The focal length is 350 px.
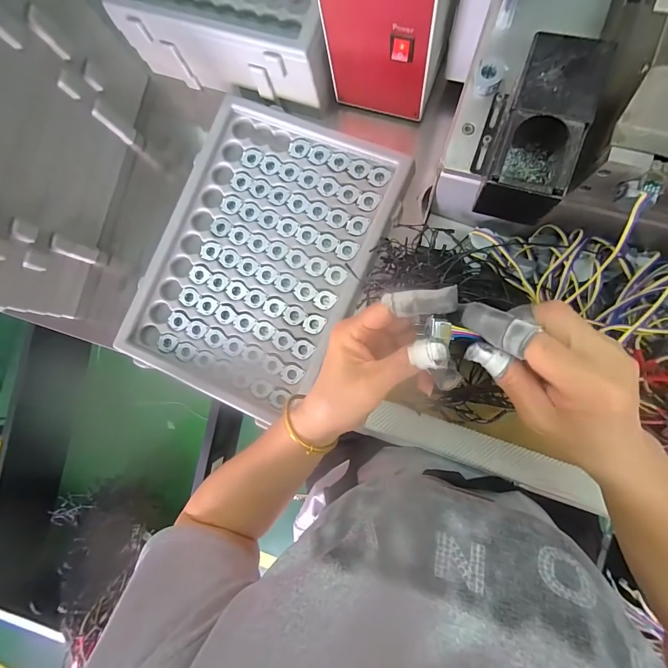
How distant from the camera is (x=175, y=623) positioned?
203 mm

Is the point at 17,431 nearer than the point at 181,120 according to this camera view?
No

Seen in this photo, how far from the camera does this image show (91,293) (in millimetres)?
565

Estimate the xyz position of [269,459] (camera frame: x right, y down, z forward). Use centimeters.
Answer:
(-5.6, 10.8, 30.4)

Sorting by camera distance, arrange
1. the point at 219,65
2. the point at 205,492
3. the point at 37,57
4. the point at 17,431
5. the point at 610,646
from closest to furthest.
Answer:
the point at 610,646 → the point at 205,492 → the point at 37,57 → the point at 219,65 → the point at 17,431

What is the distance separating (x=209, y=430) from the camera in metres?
0.624

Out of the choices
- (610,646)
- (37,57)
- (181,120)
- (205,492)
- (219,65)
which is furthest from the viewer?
(181,120)

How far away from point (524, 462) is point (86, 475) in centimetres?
90.5

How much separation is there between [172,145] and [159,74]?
0.104 meters

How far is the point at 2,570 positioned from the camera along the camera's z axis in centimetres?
71.8

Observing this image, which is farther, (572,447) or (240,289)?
(240,289)

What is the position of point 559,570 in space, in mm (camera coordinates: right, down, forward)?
(136, 142, 212)

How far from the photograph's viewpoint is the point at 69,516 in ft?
2.299

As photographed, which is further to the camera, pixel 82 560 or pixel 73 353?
pixel 73 353

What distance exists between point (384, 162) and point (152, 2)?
36.2 centimetres

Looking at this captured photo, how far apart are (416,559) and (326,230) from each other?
38.7 cm

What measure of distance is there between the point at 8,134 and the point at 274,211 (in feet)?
1.001

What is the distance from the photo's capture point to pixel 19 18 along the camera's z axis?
1.251 feet

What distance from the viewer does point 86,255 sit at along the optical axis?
20.91 inches

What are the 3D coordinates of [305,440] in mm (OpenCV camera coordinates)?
(-22, 81, 269)

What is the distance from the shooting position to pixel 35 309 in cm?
48.9

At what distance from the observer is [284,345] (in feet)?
1.548

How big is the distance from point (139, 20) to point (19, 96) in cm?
17.9
